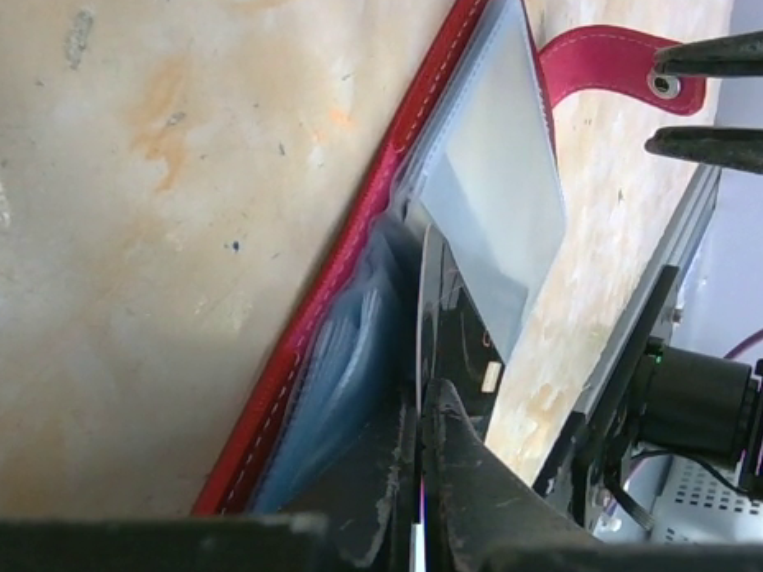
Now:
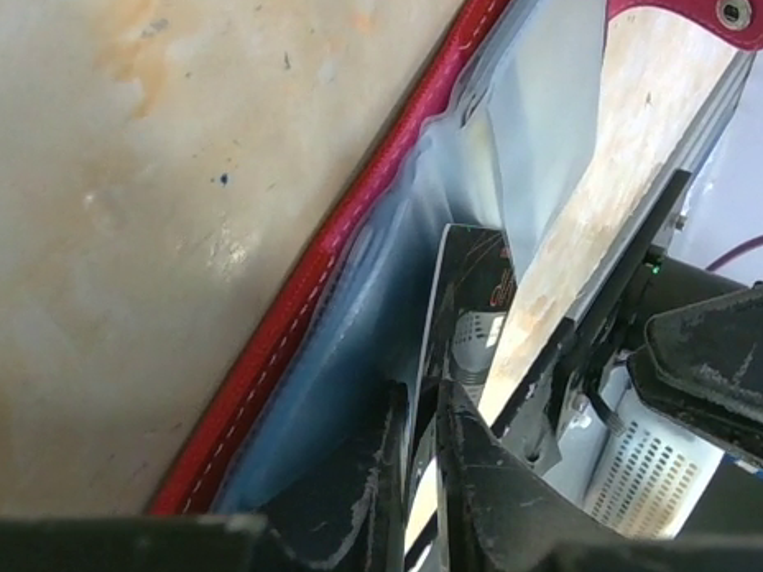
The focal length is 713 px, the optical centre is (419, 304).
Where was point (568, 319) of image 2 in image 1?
[577, 413]
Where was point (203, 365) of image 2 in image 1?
[226, 417]
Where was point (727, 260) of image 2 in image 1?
[740, 351]
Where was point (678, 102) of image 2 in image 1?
[652, 200]
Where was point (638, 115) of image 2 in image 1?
[613, 211]
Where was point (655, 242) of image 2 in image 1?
[653, 334]
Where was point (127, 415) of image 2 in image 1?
[161, 457]
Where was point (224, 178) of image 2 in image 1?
[236, 245]
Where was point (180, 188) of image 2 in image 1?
[199, 251]
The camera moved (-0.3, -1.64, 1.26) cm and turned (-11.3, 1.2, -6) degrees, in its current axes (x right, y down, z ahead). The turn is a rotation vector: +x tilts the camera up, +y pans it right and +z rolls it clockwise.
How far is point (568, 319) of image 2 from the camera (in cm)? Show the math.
In image 1: (577, 413)
Lens distortion: small
With the camera's turn undone = (577, 413) rotated by (11.3, -1.2, 6) degrees = (555, 286)
Parallax in y = 286 − 319 = -33 px
Pixels from centre = 286 − 304 = -18 px
Depth = (focal length × move down − pixels from centre × move ahead) ÷ parallax = (713 × (-1.64) − (-18) × 1.26) ÷ (-33) = (-1169.32 − (-22.68)) ÷ (-33) = -1146.64 ÷ (-33) = 34.7 cm
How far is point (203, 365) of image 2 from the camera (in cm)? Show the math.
In image 1: (226, 417)
Lens distortion: small
With the camera's turn undone = (226, 417) rotated by (11.3, -1.2, 6) degrees = (208, 254)
Parallax in y = 254 − 365 = -111 px
Pixels from centre = 254 − 304 = -50 px
Depth = (focal length × move down − pixels from centre × move ahead) ÷ parallax = (713 × (-1.64) − (-50) × 1.26) ÷ (-111) = (-1169.32 − (-63)) ÷ (-111) = -1106.32 ÷ (-111) = 10.0 cm
